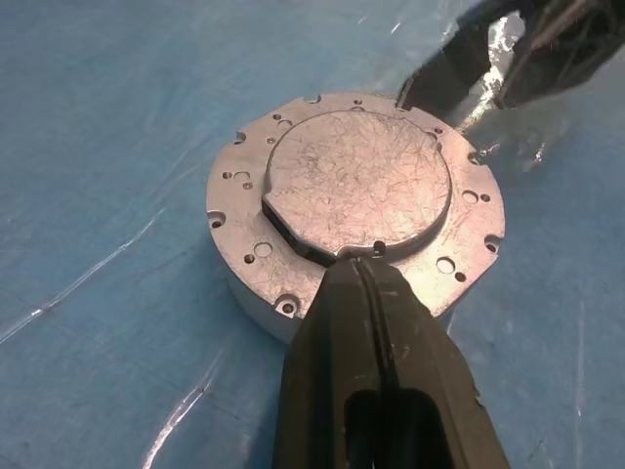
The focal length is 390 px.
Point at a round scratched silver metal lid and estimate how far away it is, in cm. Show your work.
Pixel: (339, 175)
Edges: (212, 233), (497, 186)
Apparent size = √((497 − 212)² + (233 − 186)²) = 289 px
True size ≈ 9.2 cm
Distance from the camera = focal length × true size ÷ apparent size = 390 × 9.2 ÷ 289 = 12.4 cm
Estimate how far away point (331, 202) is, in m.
0.112
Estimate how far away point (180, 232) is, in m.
0.154
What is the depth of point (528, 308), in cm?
14.1
